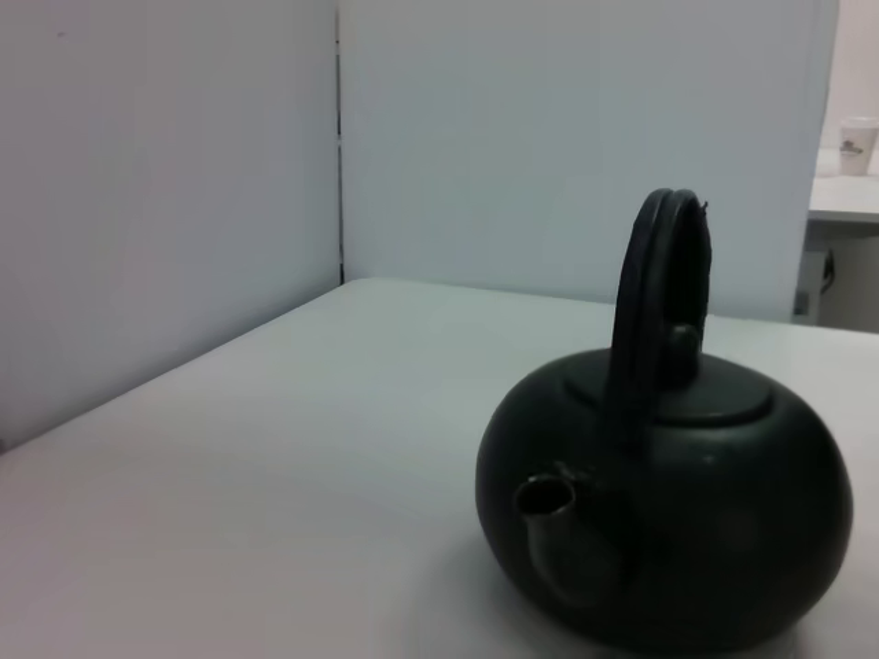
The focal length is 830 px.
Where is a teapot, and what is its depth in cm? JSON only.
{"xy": [664, 493], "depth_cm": 26.0}
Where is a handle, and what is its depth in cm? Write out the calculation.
Pixel: (666, 267)
Opposite edges: (645, 425), (677, 192)
Span in the image = √((677 − 645)² + (425 − 192)²) = 235 px
True span ≈ 8.1 cm
Depth = focal length × true span / span in the image = 830 × 8.1 / 235 = 28.6 cm
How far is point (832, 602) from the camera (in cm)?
32.7
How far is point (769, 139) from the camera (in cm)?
65.3
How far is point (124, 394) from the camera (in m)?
0.525
